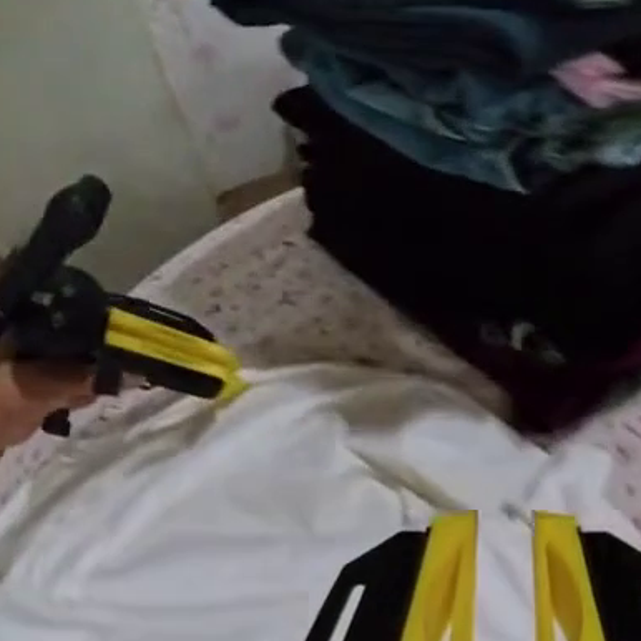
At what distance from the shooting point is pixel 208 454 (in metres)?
0.331

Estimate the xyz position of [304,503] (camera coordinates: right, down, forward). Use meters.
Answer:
(-0.013, 0.107, 0.272)

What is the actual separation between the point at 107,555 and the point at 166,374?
0.440ft

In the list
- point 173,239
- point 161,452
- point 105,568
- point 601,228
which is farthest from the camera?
point 173,239

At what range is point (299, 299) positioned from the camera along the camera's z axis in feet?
1.422

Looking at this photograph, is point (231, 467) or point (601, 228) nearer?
point (601, 228)

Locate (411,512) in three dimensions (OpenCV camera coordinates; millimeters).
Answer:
(48, 106, 245)

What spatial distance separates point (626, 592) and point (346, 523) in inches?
8.19

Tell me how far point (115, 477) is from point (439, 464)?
25.4 cm

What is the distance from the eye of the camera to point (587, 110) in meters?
0.196

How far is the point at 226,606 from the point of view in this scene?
0.239 m

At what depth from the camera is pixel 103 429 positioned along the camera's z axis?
403mm

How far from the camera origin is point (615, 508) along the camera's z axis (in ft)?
0.677

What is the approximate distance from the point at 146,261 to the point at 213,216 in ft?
0.898

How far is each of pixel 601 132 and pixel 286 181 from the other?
1337 mm

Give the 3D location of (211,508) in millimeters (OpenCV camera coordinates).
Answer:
(-76, 114, 295)

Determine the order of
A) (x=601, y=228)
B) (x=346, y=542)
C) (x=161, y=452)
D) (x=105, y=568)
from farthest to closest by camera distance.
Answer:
1. (x=161, y=452)
2. (x=105, y=568)
3. (x=346, y=542)
4. (x=601, y=228)

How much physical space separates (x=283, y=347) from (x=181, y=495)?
5.45 inches

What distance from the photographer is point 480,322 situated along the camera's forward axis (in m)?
0.288

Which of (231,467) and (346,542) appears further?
(231,467)

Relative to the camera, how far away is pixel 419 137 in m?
0.275

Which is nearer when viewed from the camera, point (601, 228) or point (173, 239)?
point (601, 228)

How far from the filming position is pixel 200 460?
0.330 metres
